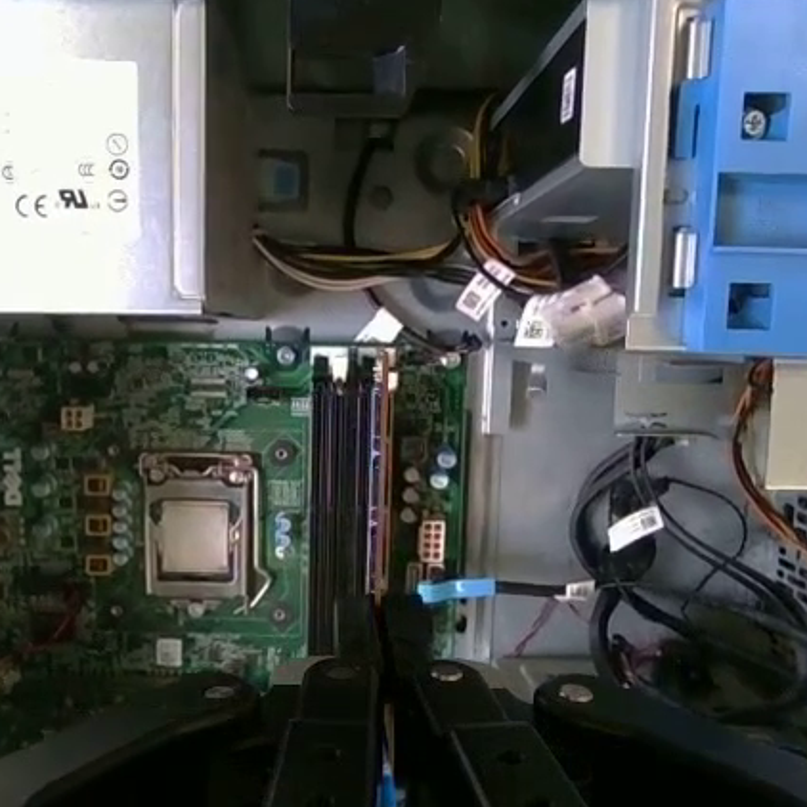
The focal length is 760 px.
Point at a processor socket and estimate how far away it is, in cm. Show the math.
Pixel: (201, 503)
Edge pixels: (197, 454), (197, 597)
Size in the image = 597 - 454 = 143 px
True size ~ 6.5 cm
Distance from the camera = focal length * true size / size in the image = 760 * 6.5 / 143 = 34.5 cm
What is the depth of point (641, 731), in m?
0.10
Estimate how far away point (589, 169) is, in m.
0.19
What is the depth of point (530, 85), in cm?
23.2
